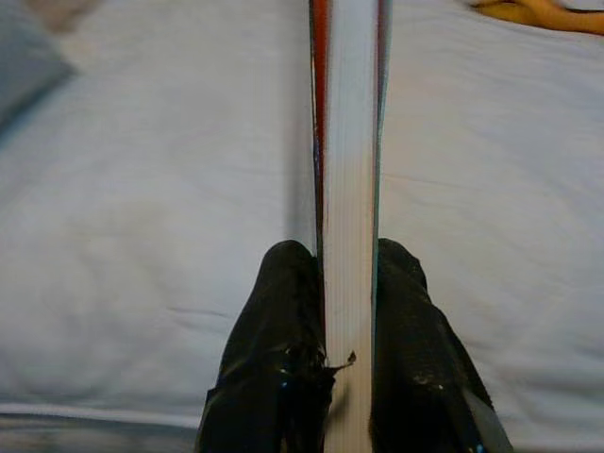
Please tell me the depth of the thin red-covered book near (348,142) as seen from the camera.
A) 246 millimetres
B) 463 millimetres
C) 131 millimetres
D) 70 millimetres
D) 70 millimetres
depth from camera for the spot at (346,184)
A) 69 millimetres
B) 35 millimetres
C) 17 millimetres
A) 69 millimetres
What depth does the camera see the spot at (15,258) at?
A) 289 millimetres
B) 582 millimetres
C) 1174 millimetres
A) 289 millimetres
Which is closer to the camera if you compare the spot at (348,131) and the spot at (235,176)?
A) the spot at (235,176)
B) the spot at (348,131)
B) the spot at (348,131)
